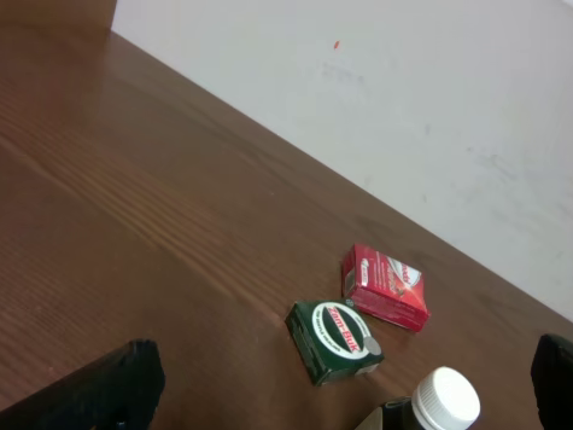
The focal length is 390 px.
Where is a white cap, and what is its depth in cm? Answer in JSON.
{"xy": [446, 402], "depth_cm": 19.2}
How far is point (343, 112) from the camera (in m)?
0.600
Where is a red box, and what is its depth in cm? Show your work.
Pixel: (381, 283)
Endpoints: (341, 267), (426, 308)
Size in the image = √((426 - 341)² + (308 - 267)²) = 94 px
True size ≈ 9.6 cm
Distance from the camera = focal length · true size / size in the image = 390 · 9.6 / 94 = 39.8 cm
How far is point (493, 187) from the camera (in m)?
0.583
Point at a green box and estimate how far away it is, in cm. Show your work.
Pixel: (339, 348)
Endpoints: (317, 300), (350, 374)
Size in the image = √((350 - 317)² + (374 - 300)²) = 81 px
True size ≈ 6.3 cm
Distance from the camera = focal length · true size / size in the image = 390 · 6.3 / 81 = 30.3 cm
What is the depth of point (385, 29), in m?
0.539
